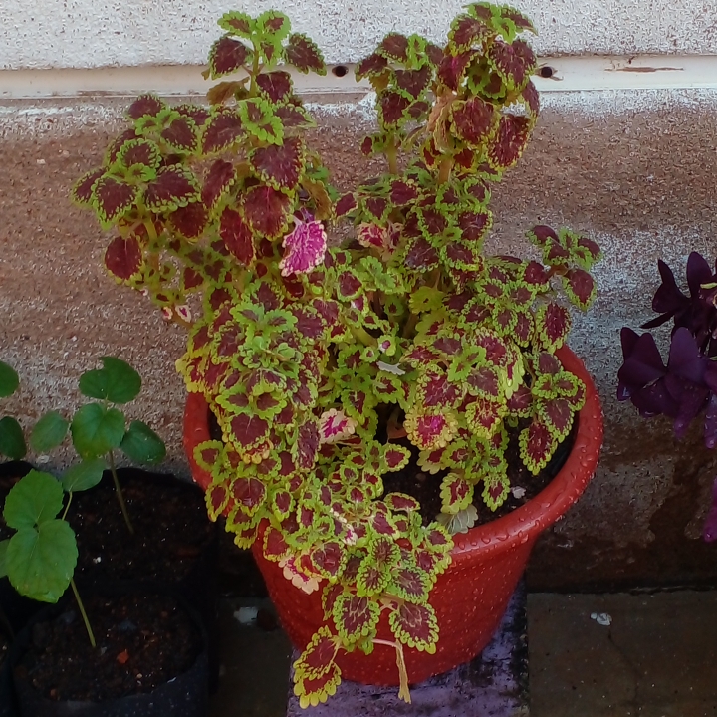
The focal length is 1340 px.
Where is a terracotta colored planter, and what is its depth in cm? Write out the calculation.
Location: (468, 569)
Endpoints: (283, 622), (597, 464)
Size in pixels = √((597 - 283)² + (622 - 464)²) = 352 px
True size ≈ 24.7 cm
Distance from the camera = focal length · true size / size in pixels = 1340 · 24.7 / 352 = 94.0 cm
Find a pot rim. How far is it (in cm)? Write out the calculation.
Location: (504, 525)
Endpoints: (187, 456), (588, 480)
Size in pixels = √((588 - 187)² + (480 - 456)²) = 402 px
True size ≈ 27.3 cm
Distance from the camera = focal length · true size / size in pixels = 1340 · 27.3 / 402 = 91.0 cm
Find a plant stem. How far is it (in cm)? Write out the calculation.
Location: (119, 493)
Endpoints: (110, 451), (132, 534)
Size in pixels = √((132 - 110)² + (534 - 451)²) = 86 px
True size ≈ 7.0 cm
Distance from the camera = focal length · true size / size in pixels = 1340 · 7.0 / 86 = 109.1 cm
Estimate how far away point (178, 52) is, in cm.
97.3
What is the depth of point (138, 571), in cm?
110.1
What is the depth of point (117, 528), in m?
1.127
